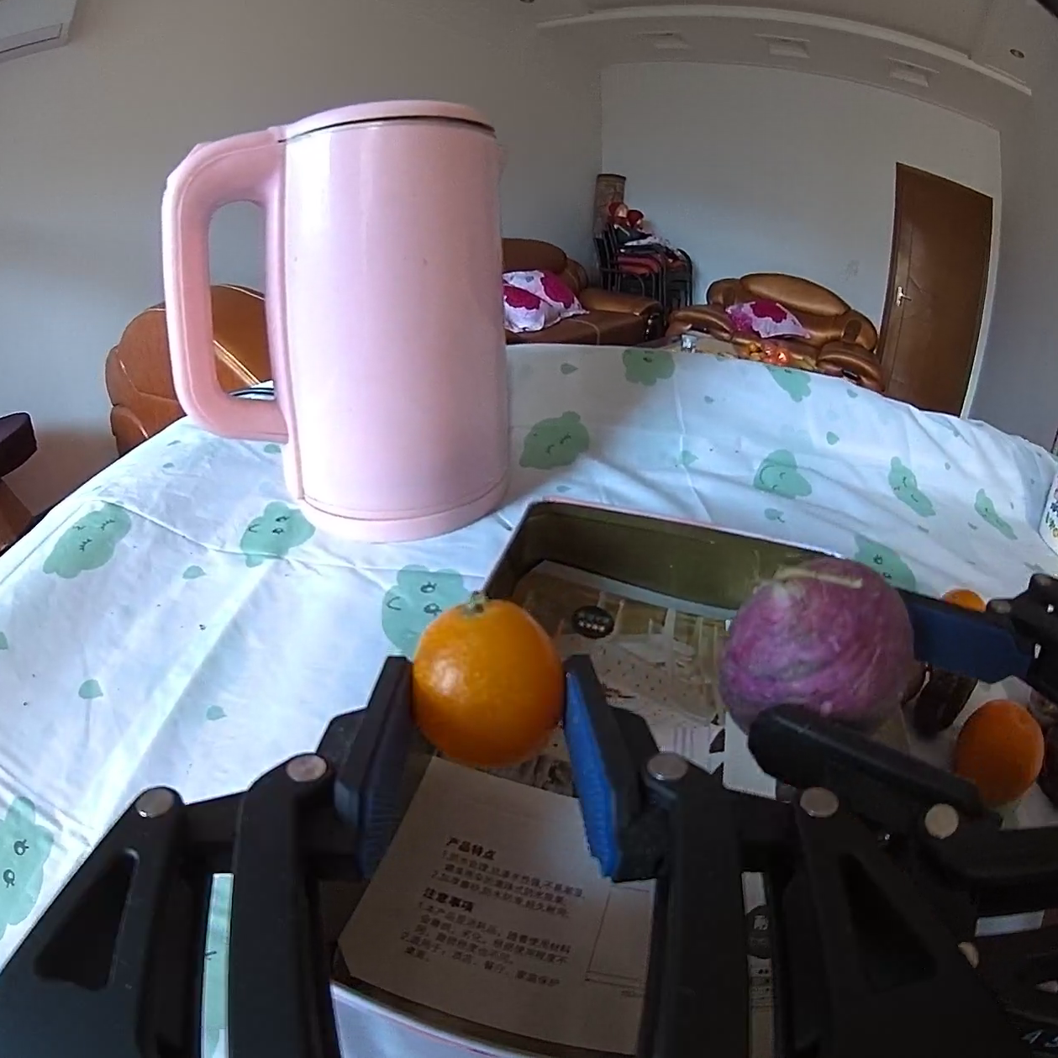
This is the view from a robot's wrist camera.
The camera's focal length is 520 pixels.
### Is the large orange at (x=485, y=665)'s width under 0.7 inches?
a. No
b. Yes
a

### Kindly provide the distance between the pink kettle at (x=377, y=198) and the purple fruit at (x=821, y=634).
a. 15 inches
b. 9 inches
b

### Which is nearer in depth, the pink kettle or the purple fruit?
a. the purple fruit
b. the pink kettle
a

